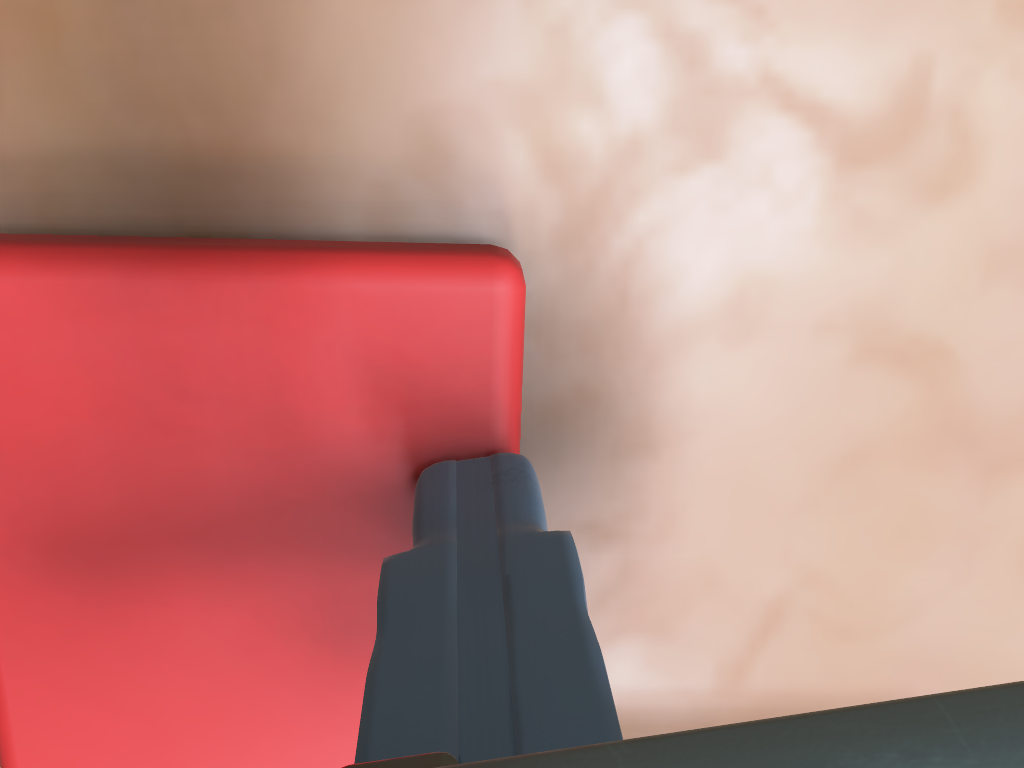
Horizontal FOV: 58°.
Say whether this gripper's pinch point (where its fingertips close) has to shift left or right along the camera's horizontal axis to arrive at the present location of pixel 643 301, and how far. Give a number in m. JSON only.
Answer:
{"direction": "right", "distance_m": 0.030}

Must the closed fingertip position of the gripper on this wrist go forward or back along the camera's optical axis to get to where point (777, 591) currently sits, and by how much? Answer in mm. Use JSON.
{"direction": "forward", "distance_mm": 30}

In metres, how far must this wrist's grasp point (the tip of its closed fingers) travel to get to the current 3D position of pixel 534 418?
0.024

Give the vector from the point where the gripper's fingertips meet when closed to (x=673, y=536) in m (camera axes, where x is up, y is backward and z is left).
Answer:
(-0.009, -0.025, -0.039)

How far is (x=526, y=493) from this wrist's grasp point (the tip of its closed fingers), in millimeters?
21

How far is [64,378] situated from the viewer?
151 millimetres

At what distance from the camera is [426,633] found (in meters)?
0.111

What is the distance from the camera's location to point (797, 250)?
170mm

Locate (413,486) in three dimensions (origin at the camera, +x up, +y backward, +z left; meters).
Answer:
(-0.018, -0.161, 0.017)

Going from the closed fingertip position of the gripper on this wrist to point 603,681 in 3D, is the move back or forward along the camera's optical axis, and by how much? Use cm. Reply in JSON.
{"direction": "back", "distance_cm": 6.3}

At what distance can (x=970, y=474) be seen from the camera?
0.611 ft

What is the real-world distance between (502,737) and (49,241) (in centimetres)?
11.1

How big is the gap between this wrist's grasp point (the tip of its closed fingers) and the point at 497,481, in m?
0.017

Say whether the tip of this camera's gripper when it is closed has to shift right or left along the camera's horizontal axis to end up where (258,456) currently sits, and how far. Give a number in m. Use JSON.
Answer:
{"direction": "left", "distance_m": 0.038}

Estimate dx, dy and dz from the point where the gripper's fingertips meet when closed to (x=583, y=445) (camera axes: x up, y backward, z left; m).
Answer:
(0.010, -0.017, -0.020)

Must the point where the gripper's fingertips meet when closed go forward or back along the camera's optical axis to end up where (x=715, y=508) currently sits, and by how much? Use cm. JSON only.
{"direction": "forward", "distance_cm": 2.3}

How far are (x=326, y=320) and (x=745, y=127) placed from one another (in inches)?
3.19

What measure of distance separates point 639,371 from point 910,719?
0.108m

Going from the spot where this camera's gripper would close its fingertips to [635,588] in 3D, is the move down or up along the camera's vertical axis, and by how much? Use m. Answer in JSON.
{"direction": "down", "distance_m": 0.021}

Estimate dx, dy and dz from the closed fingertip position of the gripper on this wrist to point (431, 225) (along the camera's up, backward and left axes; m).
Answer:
(0.050, -0.002, 0.009)
